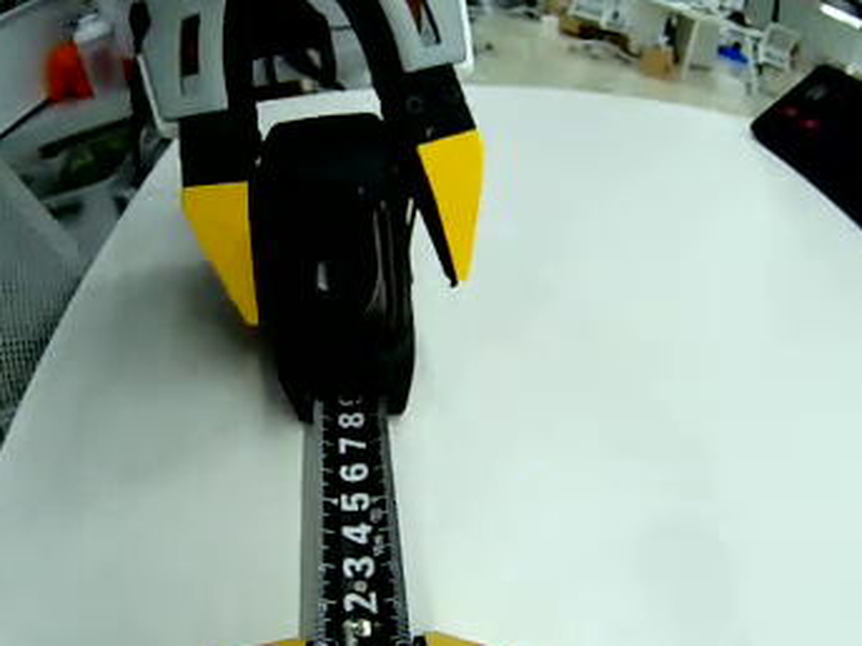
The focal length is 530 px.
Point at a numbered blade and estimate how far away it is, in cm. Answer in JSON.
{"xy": [362, 609], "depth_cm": 12.1}
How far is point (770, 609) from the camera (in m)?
0.116
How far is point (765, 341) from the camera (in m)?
0.195
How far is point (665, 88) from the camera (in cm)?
253.4
